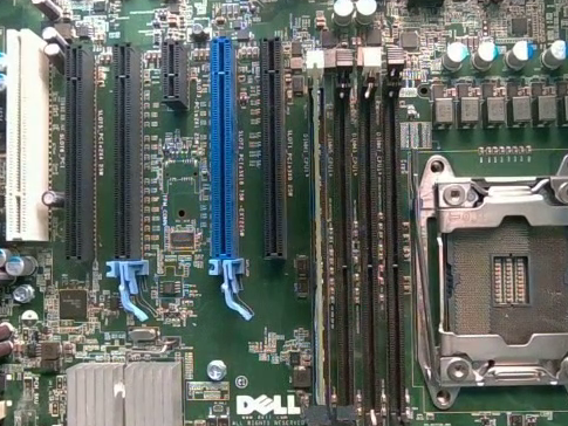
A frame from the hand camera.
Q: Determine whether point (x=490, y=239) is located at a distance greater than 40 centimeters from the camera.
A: nope
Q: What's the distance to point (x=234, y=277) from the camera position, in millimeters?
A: about 184 millimeters
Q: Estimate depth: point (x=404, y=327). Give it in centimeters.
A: about 18.4 centimeters
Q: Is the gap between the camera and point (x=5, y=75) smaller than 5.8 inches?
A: nope
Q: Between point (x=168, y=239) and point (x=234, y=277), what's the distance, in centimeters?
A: about 3.6 centimeters
